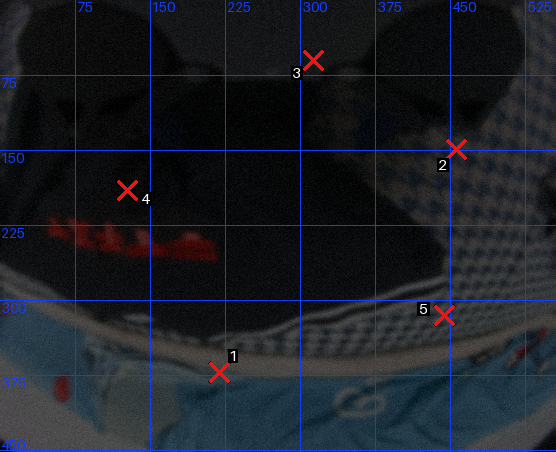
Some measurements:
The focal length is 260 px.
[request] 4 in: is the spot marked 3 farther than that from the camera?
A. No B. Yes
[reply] A
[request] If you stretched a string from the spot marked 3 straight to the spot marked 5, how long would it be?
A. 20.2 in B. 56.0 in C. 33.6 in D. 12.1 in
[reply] D
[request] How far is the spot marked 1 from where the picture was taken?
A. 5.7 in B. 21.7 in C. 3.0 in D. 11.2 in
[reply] D
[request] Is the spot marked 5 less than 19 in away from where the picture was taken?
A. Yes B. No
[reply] A
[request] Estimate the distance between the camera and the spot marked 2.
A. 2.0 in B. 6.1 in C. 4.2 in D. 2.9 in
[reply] B
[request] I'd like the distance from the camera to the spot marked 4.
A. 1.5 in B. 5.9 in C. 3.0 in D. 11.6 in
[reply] B
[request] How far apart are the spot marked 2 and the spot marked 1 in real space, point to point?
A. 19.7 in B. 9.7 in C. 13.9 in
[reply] C
